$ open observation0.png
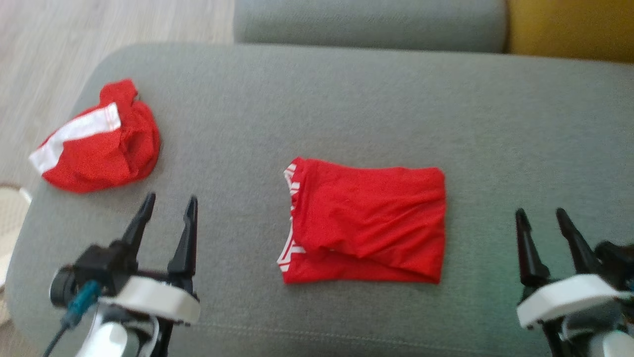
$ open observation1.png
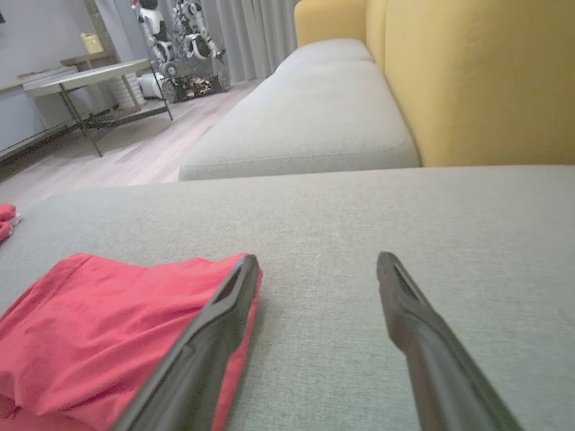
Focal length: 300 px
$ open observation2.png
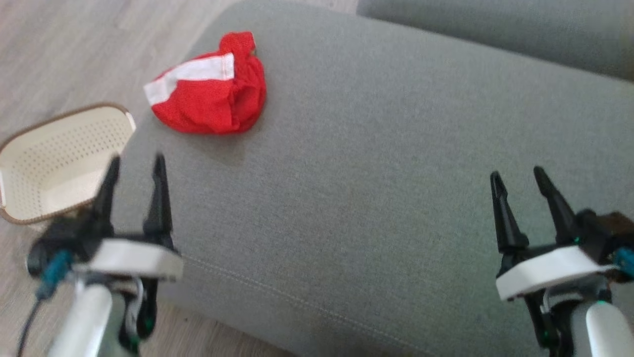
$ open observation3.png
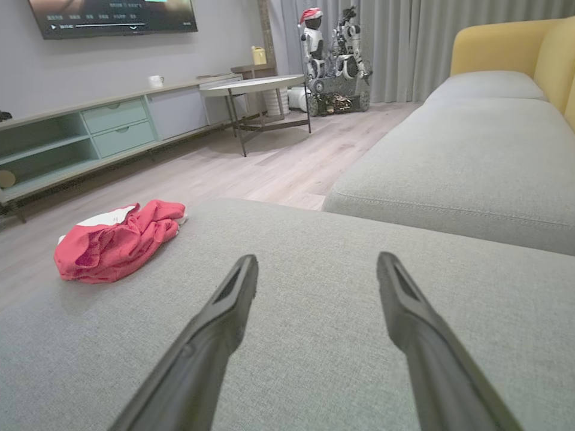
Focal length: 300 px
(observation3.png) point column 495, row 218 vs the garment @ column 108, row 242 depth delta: 7 cm.
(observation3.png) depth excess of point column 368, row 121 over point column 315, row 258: 244 cm.
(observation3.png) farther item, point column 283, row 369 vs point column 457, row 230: Point column 457, row 230.
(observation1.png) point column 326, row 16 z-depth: 253 cm.
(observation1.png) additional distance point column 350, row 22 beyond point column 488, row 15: 205 cm.
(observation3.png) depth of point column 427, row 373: 6 cm.
